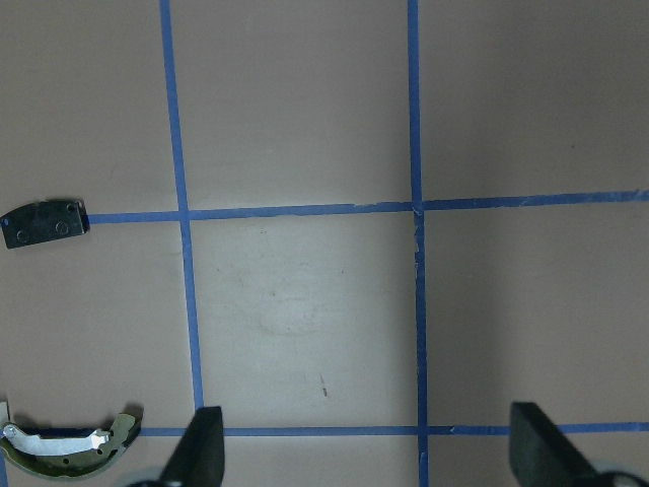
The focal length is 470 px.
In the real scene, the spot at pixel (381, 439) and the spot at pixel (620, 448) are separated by 25 centimeters, point to point.
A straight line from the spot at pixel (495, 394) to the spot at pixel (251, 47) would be 43 centimeters long.
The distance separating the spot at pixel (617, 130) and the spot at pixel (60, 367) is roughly 63 centimeters.
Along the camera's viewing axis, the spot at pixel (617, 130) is 45 centimeters out.
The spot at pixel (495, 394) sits 49 centimeters from the camera.
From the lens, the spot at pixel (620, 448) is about 49 centimeters away.
